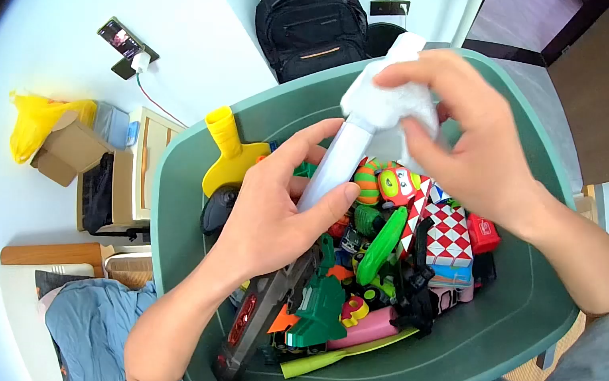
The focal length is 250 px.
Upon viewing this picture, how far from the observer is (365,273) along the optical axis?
12.37 inches

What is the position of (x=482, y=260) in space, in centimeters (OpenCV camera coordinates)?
(30.9, 11.9, 33.4)

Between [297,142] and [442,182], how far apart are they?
10.5cm

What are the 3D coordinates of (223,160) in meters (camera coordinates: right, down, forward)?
(-0.114, -0.043, 0.331)

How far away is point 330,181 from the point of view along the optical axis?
18.8 cm

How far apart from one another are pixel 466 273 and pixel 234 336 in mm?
352

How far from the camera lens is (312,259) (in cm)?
19.0

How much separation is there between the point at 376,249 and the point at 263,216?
0.689 ft

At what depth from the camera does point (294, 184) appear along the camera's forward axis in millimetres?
211

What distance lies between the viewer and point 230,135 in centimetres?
28.8

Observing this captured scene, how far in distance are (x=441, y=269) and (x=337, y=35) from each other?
682mm

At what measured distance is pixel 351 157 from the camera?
0.183 meters

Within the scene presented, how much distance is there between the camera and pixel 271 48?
0.681 metres

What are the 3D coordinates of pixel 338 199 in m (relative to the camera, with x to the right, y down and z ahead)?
(0.024, 0.006, 0.175)

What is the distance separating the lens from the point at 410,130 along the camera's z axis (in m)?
0.158

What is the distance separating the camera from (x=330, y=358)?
10.69 inches
